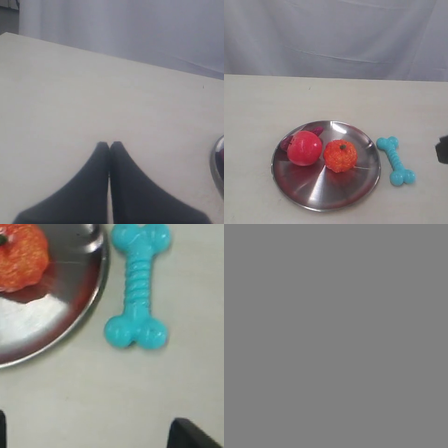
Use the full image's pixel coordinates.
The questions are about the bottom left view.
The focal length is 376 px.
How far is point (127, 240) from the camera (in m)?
0.382
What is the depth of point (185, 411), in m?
0.360
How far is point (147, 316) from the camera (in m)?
0.365
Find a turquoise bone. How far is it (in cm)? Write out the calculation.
Pixel: (138, 282)
Endpoints: (135, 343), (141, 225)
Span in pixels = √((141 - 135)² + (343 - 225)²) = 118 px
Real span ≈ 12.4 cm
Distance from the camera = focal length · real span / span in pixels = 376 · 12.4 / 118 = 39.5 cm
